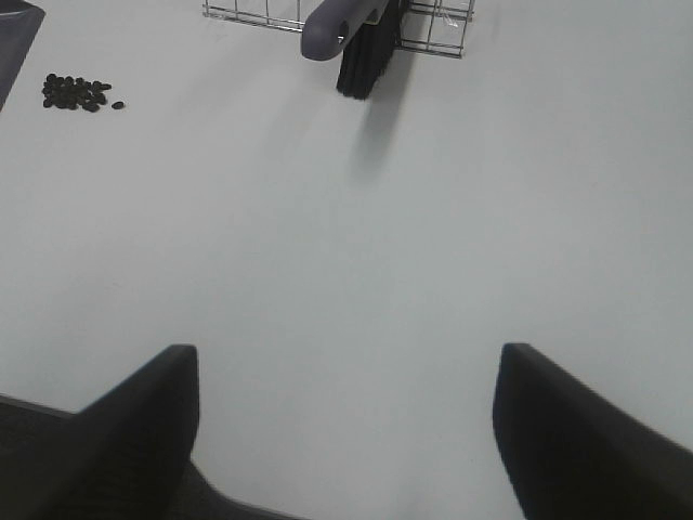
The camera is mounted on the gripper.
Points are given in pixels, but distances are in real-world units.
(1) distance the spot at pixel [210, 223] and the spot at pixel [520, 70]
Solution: 363 millimeters
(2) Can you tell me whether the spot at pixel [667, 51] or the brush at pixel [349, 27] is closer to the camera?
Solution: the brush at pixel [349, 27]
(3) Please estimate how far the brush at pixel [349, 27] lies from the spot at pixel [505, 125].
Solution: 206 millimeters
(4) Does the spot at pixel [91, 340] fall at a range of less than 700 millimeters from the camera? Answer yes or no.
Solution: yes
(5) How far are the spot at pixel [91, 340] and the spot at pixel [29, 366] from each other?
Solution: 40 millimeters
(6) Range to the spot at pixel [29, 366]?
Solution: 365 millimeters
